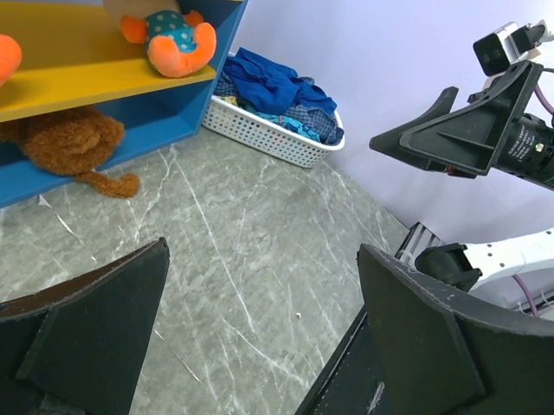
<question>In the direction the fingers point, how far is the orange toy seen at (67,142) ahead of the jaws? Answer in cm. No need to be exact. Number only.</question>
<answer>23</answer>
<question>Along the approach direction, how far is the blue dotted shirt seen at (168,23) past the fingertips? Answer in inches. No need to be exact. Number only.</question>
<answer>16</answer>
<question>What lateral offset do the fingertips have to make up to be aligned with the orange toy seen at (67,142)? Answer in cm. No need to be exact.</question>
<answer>25 to the left</answer>
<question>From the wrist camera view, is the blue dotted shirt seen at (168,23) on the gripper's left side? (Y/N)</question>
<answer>Y</answer>
